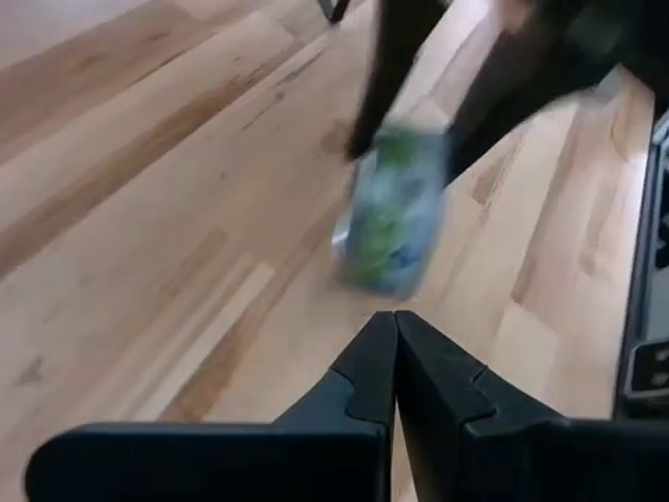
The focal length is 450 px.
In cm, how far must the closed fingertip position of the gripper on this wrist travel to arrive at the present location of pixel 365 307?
14.7

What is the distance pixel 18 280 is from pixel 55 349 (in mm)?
35

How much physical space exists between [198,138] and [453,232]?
17.4 cm

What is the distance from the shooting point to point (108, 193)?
0.762 feet

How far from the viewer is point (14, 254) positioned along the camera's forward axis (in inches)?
8.05

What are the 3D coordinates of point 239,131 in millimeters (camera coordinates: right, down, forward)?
(-58, -73, 280)

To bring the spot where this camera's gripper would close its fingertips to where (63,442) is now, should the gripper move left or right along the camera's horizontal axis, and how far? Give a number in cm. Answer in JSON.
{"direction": "left", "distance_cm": 3.7}

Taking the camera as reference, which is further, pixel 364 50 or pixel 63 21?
pixel 364 50

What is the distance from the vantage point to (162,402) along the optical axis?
198 millimetres

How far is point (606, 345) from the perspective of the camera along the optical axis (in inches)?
12.25

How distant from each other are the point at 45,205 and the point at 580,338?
33.0cm

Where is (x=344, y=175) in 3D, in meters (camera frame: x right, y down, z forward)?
(0.007, -0.049, 0.295)

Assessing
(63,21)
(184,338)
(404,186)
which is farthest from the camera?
(63,21)

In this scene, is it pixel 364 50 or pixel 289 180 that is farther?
pixel 364 50

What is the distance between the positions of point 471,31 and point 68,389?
44.6cm

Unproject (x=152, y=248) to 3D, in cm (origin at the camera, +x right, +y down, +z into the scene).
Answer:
(-9.0, -0.1, 22.7)

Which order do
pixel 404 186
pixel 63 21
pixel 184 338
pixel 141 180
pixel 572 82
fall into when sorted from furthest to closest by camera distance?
pixel 63 21, pixel 141 180, pixel 184 338, pixel 404 186, pixel 572 82

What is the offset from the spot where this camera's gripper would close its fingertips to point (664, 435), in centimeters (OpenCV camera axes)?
(1.0, -0.6, -7.5)

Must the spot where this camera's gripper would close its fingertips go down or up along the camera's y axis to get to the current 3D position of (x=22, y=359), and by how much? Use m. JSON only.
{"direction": "down", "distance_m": 0.024}

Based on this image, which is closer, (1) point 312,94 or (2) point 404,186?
(2) point 404,186

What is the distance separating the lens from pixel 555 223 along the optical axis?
35.1cm

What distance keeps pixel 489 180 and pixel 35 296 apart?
299 millimetres

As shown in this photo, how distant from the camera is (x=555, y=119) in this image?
1.395 feet

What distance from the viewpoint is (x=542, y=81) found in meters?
0.152

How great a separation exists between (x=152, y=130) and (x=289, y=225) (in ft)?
0.304

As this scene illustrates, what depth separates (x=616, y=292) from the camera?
341 mm

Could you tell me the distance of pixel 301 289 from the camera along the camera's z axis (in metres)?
0.246
